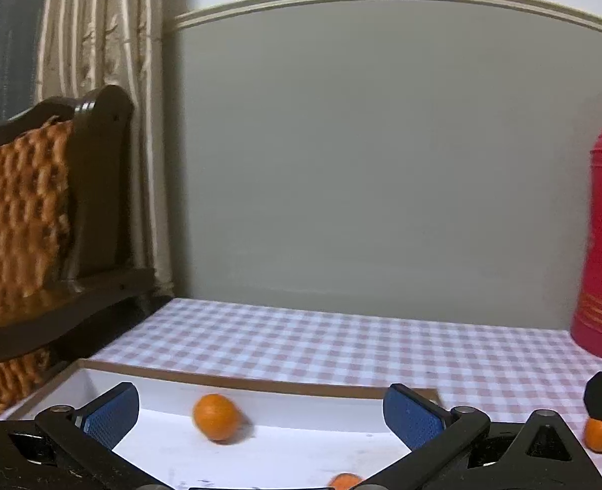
point (383, 294)-point (236, 360) closer to camera = point (236, 360)
camera-to-point (369, 31) distance = 54.0cm
larger camera distance point (434, 439) or point (302, 64) = point (302, 64)
measured depth of point (312, 189) = 60.6cm
Euclidean distance point (434, 439) to point (369, 31) = 61.8cm
viewer distance to point (128, 290) = 54.9cm
dist point (128, 290) to point (312, 189) = 33.9cm
